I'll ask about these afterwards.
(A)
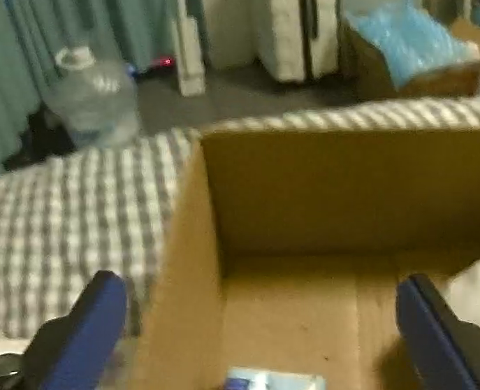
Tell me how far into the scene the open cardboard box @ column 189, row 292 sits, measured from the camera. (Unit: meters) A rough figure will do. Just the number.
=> 0.2
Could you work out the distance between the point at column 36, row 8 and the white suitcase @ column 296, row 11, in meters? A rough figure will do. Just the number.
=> 1.2
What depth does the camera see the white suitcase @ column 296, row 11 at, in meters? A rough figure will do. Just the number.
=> 1.5
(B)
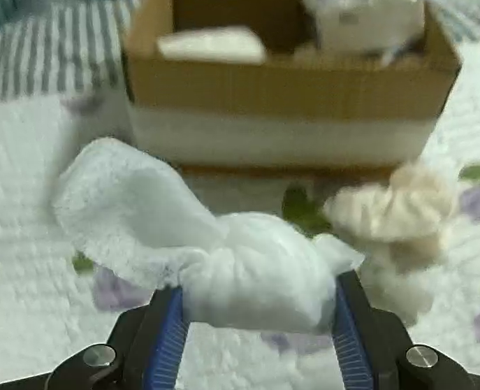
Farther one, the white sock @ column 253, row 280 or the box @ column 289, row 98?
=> box
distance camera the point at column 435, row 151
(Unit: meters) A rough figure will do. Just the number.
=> 0.3
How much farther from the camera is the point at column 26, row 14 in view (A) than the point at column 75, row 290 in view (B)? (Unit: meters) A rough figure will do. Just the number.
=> 1.5
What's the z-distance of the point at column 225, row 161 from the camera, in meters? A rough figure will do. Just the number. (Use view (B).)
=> 0.3
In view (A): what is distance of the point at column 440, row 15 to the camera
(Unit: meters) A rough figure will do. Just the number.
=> 1.8
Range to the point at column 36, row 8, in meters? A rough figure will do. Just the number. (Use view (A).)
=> 1.7
